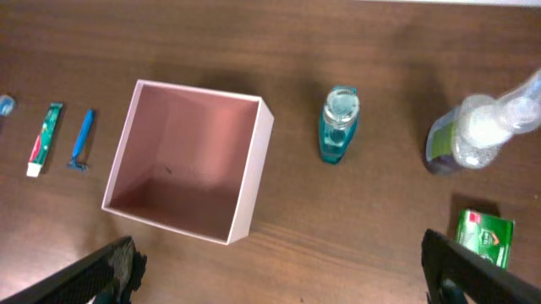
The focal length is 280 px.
left/right distance from the fingertips to the green Dettol pack located at (485, 230)
Measure in centimetres. No need to be exact. Spell it out. twenty-seven centimetres to the right
Estimate the distance between the fingertips and the blue mouthwash bottle located at (339, 119). Measure in centimetres. No need to be exact. Spell it out. eighteen centimetres
How far does the hand have to reach forward to get level with the green Dettol pack located at (485, 230) (centimetres)? No need to be exact. Spell it out. nineteen centimetres
